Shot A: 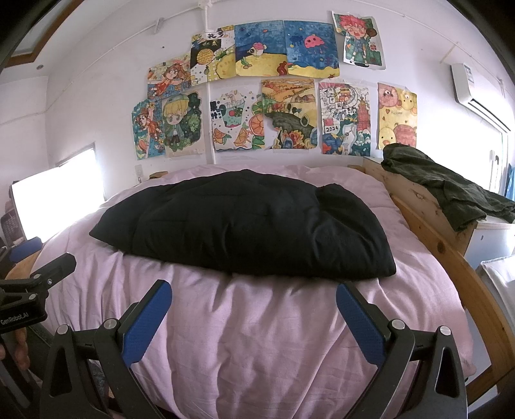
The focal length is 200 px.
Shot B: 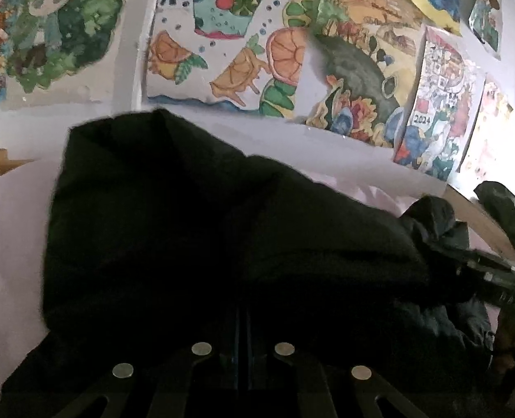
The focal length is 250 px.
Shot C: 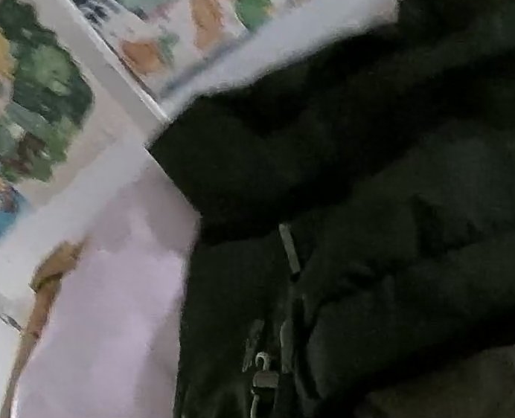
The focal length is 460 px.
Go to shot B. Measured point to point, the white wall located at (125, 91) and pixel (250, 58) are 216 millimetres apart.
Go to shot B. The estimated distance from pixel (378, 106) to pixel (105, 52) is 528 millimetres.
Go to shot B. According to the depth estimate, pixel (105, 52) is 303 millimetres from the camera.
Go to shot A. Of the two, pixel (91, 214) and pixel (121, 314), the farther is pixel (91, 214).
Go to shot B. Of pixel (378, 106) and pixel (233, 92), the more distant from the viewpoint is pixel (378, 106).
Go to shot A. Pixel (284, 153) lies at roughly 931 millimetres from the camera.
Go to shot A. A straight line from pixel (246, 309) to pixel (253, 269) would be 53 millimetres long.
